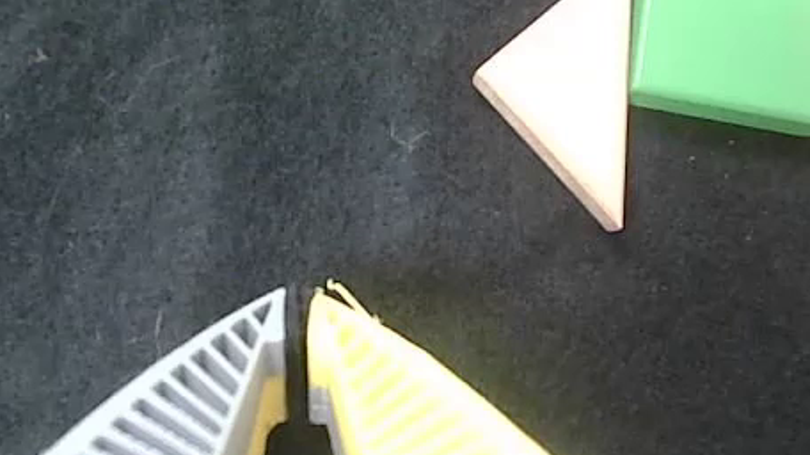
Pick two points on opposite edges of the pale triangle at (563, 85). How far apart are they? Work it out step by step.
Physical size ≈ 2.6 cm
Endpoints: (473, 83), (625, 88)
Size in the image = √((625 − 473)² + (88 − 83)²) = 152 px
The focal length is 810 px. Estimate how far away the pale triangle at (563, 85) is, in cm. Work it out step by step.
Distance from the camera = focal length × physical size ÷ size in the image = 810 × 2.6 ÷ 152 = 13.9 cm
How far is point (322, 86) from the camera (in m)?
0.14
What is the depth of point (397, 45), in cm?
14.1
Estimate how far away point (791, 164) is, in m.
0.14
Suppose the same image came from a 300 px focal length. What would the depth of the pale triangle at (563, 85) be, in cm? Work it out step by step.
Distance from the camera = focal length × physical size ÷ size in the image = 300 × 2.6 ÷ 152 = 5.1 cm
